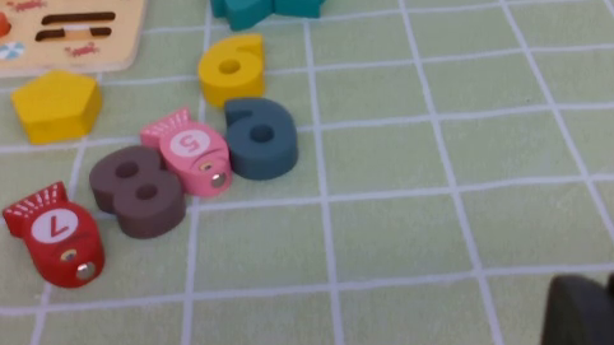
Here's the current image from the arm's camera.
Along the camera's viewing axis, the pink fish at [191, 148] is 0.310 m out.
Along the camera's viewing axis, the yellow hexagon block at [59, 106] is 0.331 m out.
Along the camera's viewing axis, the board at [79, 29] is 0.391 m out.
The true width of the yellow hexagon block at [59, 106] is 0.036 m.
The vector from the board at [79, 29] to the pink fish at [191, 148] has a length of 0.119 m.
